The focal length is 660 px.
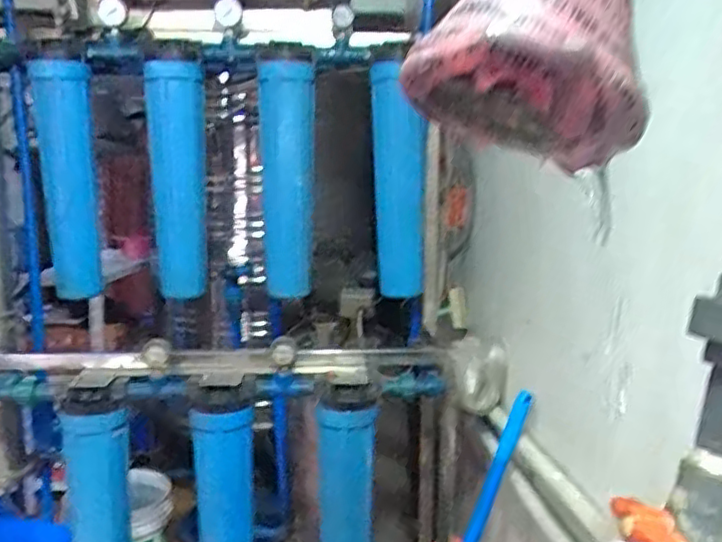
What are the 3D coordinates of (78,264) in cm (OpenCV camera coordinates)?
(-68.5, -1.6, 161.1)

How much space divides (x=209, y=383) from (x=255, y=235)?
1.18 metres

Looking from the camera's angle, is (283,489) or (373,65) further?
(283,489)

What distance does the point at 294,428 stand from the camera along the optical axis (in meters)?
1.91

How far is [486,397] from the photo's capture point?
4.645 feet

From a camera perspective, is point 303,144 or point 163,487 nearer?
point 303,144

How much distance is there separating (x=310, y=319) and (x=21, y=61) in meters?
1.01

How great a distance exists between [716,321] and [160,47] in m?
1.39

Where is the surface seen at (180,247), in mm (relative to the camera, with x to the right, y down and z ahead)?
(-450, -59, 1655)

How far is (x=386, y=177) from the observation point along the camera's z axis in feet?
5.28

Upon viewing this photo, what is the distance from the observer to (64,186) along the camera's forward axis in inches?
61.51

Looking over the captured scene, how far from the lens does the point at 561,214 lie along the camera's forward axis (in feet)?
3.79

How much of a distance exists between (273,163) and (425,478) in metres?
0.89

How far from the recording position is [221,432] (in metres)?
1.33

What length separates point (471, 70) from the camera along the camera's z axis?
139mm

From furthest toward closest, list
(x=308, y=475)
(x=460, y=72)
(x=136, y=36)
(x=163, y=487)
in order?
(x=163, y=487) → (x=308, y=475) → (x=136, y=36) → (x=460, y=72)

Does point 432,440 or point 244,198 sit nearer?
point 432,440

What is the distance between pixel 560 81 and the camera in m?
0.13

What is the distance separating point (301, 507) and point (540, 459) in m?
1.13

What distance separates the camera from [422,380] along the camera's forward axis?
5.102 ft

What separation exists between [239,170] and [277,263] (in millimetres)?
852

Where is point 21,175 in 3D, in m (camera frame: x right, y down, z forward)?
(-0.863, -0.243, 1.689)

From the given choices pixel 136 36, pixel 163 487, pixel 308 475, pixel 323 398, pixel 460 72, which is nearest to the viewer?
pixel 460 72
